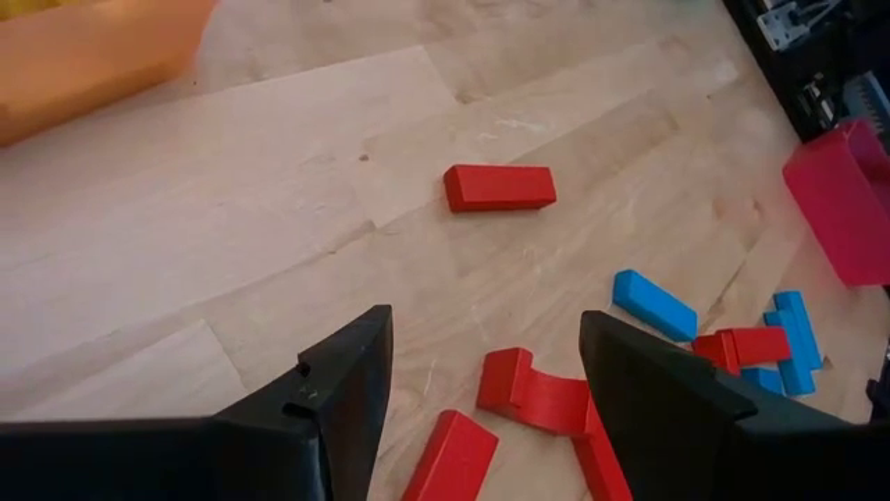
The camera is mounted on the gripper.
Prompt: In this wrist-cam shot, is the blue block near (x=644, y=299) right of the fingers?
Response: Yes

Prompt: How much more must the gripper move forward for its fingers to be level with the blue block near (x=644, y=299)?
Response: Approximately 0.19 m

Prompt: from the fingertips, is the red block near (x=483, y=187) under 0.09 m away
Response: No

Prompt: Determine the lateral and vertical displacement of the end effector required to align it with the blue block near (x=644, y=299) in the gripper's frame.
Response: Right: 0.13 m; down: 0.08 m

